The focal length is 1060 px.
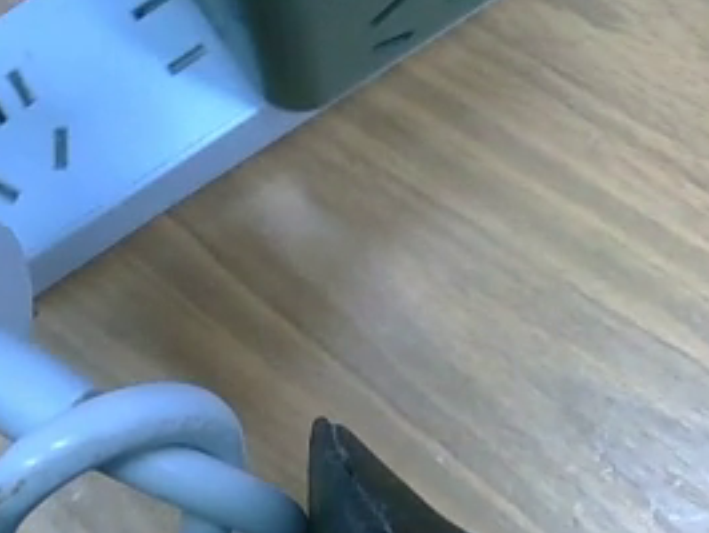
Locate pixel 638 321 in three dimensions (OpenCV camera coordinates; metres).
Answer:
(0.053, 0.011, 0.212)

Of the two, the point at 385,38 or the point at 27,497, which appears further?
the point at 385,38

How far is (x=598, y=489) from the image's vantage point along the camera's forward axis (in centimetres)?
20.7

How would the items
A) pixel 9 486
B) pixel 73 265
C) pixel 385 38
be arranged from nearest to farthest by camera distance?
pixel 9 486 → pixel 385 38 → pixel 73 265

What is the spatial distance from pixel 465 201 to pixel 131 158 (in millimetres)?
67

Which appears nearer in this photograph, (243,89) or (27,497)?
(27,497)

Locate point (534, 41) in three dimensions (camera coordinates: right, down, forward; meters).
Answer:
(0.035, -0.045, 0.222)

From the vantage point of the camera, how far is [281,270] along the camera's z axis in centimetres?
21.5

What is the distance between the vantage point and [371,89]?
0.221 meters

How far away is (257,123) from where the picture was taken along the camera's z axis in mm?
201

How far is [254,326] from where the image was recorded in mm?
213

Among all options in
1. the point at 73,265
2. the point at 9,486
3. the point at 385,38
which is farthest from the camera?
the point at 73,265

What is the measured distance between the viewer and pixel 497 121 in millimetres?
219

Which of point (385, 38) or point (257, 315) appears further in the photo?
point (257, 315)

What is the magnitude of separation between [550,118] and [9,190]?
4.22 inches

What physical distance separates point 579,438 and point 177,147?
0.309 ft

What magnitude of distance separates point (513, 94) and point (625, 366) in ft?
0.189

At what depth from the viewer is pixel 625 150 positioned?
0.217 meters

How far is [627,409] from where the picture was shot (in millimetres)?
209

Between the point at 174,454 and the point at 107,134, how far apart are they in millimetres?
86

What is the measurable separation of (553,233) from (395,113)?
0.129 ft

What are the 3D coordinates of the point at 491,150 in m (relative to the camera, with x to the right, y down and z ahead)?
(0.026, -0.023, 0.218)

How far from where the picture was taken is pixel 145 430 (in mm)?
123
